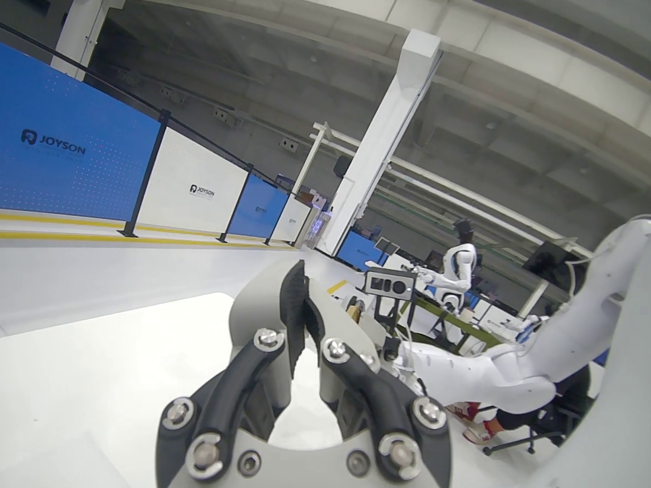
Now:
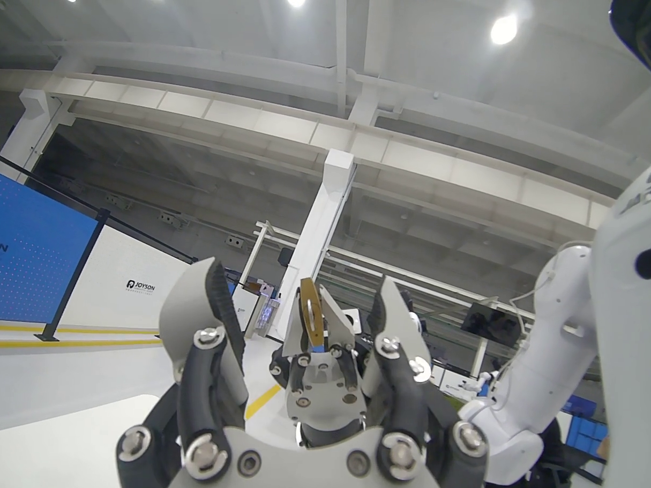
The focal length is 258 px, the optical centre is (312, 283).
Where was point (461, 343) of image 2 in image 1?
[518, 281]
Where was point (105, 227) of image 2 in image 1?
[167, 129]
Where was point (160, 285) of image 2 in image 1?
[219, 191]
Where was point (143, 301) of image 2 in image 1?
[205, 206]
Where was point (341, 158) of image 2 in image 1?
[423, 43]
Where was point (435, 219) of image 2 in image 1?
[528, 133]
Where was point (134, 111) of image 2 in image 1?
out of view
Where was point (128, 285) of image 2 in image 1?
[191, 189]
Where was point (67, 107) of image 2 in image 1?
out of view
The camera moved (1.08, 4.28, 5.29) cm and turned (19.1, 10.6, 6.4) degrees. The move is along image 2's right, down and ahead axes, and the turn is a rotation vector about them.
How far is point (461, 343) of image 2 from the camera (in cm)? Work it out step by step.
Same point in image 1: (518, 281)
Lens distortion: too large to triangulate
Depth by eye ~ 873.6 cm
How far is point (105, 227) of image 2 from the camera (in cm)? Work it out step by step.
Same point in image 1: (167, 129)
Lens distortion: too large to triangulate
Depth by eye ~ 213.1 cm
